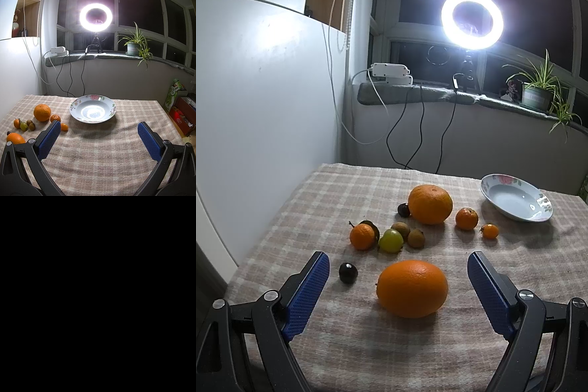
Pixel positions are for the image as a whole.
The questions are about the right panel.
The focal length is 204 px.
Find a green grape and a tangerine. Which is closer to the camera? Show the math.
Green grape: at (391, 240), depth ≈ 27.9 cm
Tangerine: at (466, 219), depth ≈ 32.3 cm
Compare the depths: 27.9 < 32.3
Answer: green grape
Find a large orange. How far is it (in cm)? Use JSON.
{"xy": [412, 288], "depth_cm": 18.5}
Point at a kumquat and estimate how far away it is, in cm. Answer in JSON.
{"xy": [489, 231], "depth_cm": 31.3}
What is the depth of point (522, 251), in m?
0.29
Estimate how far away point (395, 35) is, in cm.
105.6
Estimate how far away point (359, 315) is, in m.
0.20
